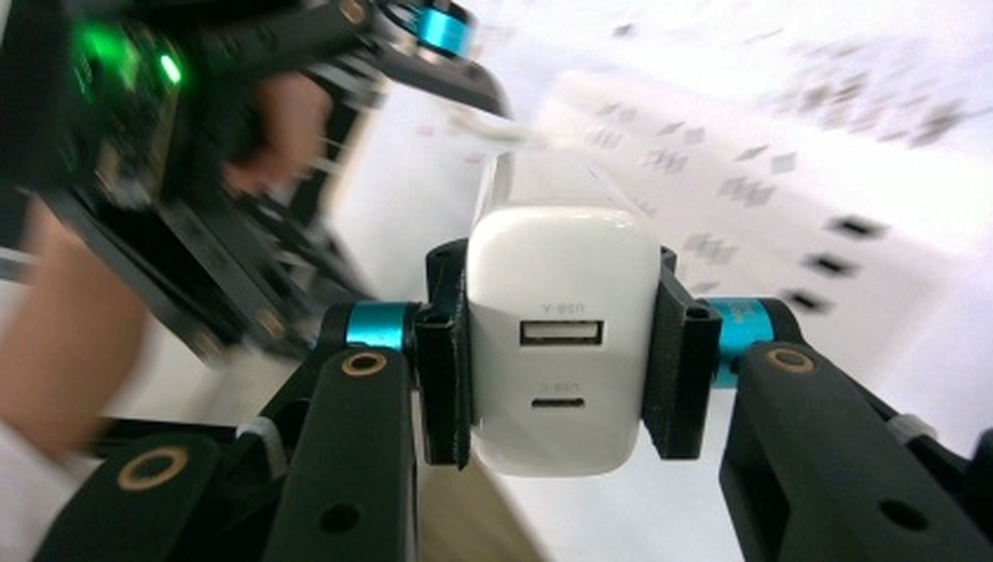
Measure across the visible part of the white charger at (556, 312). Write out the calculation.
True size ~ 3.2 cm
Edge pixels: (469, 312), (652, 312)
Apparent size = 652 - 469 = 183 px
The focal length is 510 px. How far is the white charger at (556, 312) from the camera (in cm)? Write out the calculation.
Distance from the camera = focal length * true size / apparent size = 510 * 3.2 / 183 = 8.9 cm
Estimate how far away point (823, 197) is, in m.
0.173
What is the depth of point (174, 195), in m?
0.147
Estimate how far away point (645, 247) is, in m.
0.085
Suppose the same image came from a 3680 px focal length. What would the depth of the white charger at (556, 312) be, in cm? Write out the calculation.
Distance from the camera = focal length * true size / apparent size = 3680 * 3.2 / 183 = 64.3 cm
